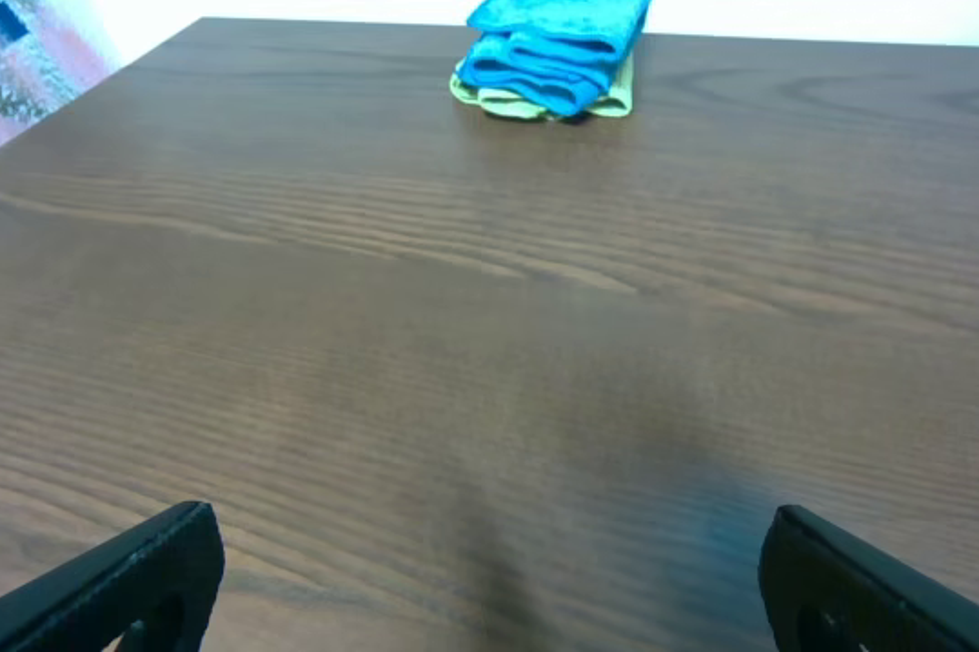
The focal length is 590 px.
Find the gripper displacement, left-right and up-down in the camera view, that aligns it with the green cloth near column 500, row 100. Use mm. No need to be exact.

10 millimeters right and 30 millimeters up.

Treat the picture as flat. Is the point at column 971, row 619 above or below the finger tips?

The point at column 971, row 619 appears below the finger tips in the picture.

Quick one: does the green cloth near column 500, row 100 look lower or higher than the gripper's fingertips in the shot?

The green cloth near column 500, row 100 is higher in the shot.

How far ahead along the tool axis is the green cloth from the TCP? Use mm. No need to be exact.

Around 395 millimeters forward.

